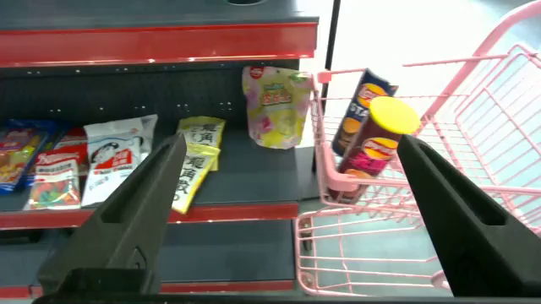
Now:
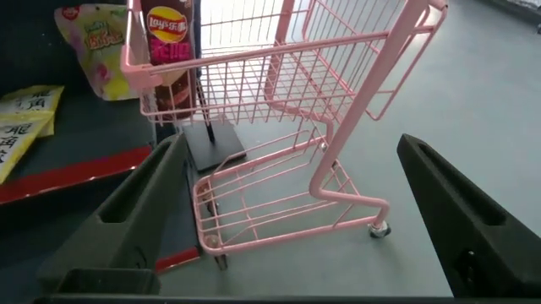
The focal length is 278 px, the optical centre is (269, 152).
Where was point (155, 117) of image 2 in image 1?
[329, 202]
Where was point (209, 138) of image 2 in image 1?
[311, 169]
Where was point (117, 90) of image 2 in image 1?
[272, 140]
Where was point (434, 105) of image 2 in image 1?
out of view
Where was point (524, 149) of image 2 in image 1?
out of view
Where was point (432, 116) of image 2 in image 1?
out of view
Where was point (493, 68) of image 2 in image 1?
out of view
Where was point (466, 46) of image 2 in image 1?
out of view
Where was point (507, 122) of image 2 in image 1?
out of view
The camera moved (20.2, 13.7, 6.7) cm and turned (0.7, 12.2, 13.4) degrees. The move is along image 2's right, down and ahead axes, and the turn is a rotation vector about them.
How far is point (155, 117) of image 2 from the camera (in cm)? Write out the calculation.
Match in image 1: (329, 202)
Lens distortion: small
With the camera's turn undone = (329, 202) rotated by (-0.7, -12.2, -13.4) degrees = (280, 196)
Disparity in x = 280 − 155 = 125 px
Pixels from centre = 280 − 269 = 11 px
Depth = (focal length × move right − pixels from centre × move ahead) / disparity = (278 × 20.2 − 11 × 6.7) / 125 = (5615.6 − 73.7) / 125 = 5541.9 / 125 = 44.3 cm
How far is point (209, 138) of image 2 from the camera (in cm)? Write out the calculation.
Match in image 1: (311, 169)
Lens distortion: small
With the camera's turn undone = (311, 169) rotated by (-0.7, -12.2, -13.4) degrees = (255, 169)
Disparity in x = 255 − 209 = 46 px
Pixels from centre = 255 − 269 = -14 px
Depth = (focal length × move right − pixels from centre × move ahead) / disparity = (278 × 20.2 − (-14) × 6.7) / 46 = (5615.6 − (-93.8)) / 46 = 5709.4 / 46 = 124.1 cm
